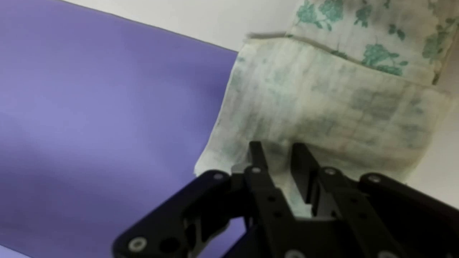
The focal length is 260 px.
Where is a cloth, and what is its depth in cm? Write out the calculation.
Position in the image: (305, 97)
Endpoints: (224, 97), (412, 169)
Apparent size = √((412 − 224)² + (169 − 97)²) = 201 px
True size ≈ 13.4 cm
Distance = focal length × true size / apparent size = 260 × 13.4 / 201 = 17.3 cm
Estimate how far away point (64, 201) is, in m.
0.197
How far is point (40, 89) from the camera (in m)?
0.168
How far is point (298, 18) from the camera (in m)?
0.160
